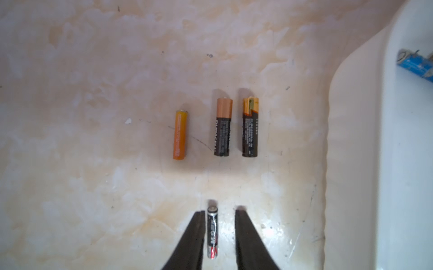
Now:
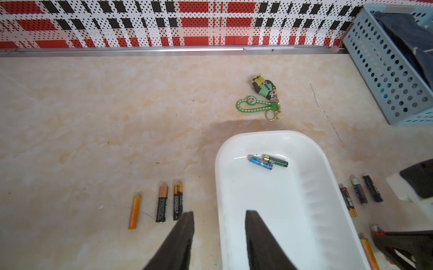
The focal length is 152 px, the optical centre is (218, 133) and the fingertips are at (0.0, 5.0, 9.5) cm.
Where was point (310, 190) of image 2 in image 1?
out of view
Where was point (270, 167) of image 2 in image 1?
out of view
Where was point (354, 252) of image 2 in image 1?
out of view
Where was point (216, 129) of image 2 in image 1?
out of view
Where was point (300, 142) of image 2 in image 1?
out of view
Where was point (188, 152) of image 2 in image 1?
[269, 37]
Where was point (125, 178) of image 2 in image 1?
[158, 78]
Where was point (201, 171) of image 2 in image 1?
[291, 78]
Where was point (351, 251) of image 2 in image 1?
out of view
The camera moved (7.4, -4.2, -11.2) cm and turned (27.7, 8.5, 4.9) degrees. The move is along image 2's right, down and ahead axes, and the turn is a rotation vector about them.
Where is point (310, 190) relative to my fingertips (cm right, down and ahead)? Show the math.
Same point in image 1: out of view, so can't triangulate
Depth ≈ 25.0 cm
Right of the camera ≈ 15.1 cm
Down from the camera ≈ 8.7 cm
From the fingertips = (right, down, depth) - fingertips = (15.1, 8.7, 25.0) - (0.0, 5.0, 9.5) = (15.1, 3.7, 15.5) cm
Would the fingertips close on that exact spot? no
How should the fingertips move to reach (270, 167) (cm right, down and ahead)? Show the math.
Same point in image 1: out of view, so can't triangulate
Depth ≈ 26.9 cm
Right of the camera ≈ 9.3 cm
Down from the camera ≈ 5.6 cm
From the fingertips = (right, down, depth) - fingertips = (9.3, 5.6, 26.9) - (0.0, 5.0, 9.5) = (9.3, 0.6, 17.4) cm
Would the fingertips close on that exact spot? no
